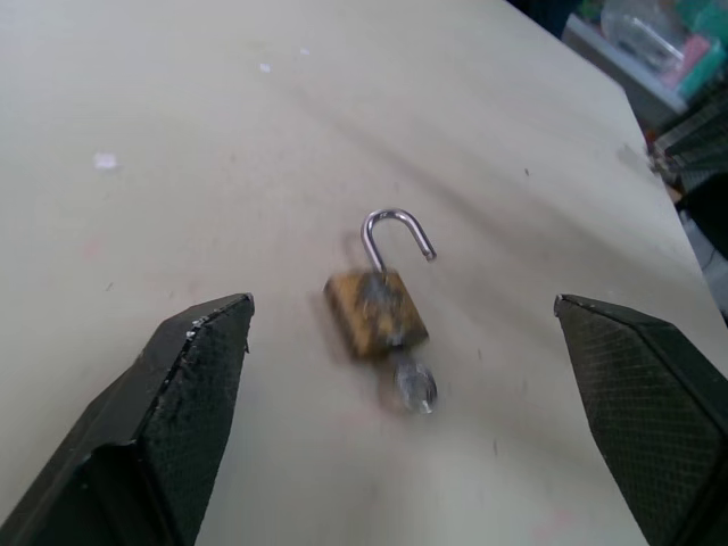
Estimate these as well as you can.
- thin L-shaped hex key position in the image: no thin L-shaped hex key in this image
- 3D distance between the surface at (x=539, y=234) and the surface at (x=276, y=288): 0.15m
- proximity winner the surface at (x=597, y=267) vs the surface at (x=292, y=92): the surface at (x=292, y=92)
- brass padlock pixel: (x=375, y=313)
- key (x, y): (x=414, y=385)
